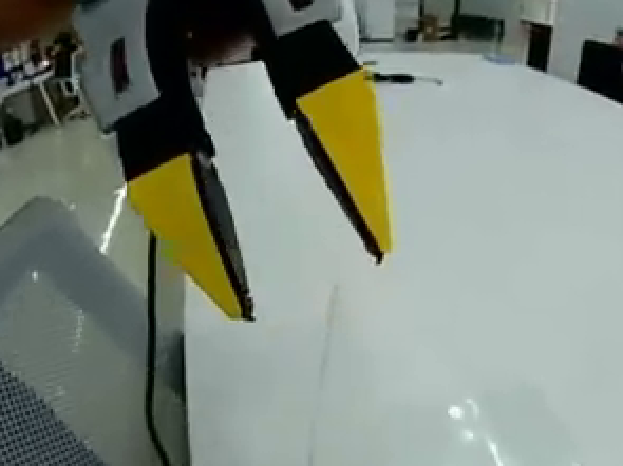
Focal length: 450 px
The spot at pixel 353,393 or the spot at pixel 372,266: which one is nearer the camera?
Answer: The spot at pixel 353,393
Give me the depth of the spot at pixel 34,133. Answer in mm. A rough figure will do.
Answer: 4476 millimetres
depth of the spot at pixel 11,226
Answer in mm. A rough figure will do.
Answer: 240 millimetres
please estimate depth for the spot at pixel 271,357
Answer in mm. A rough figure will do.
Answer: 319 millimetres
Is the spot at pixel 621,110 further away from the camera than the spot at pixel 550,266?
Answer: Yes
